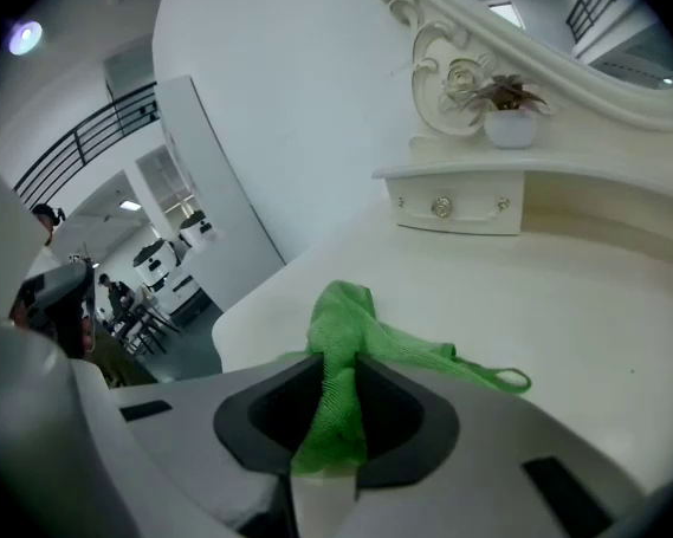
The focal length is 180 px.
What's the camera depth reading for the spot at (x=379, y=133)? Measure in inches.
approx. 12.3 in
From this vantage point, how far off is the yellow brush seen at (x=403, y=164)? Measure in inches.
I don't see any yellow brush in this image.
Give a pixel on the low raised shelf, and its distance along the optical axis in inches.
(x=460, y=200), 6.6 in
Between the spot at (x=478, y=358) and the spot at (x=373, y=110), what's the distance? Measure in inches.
approx. 16.9 in
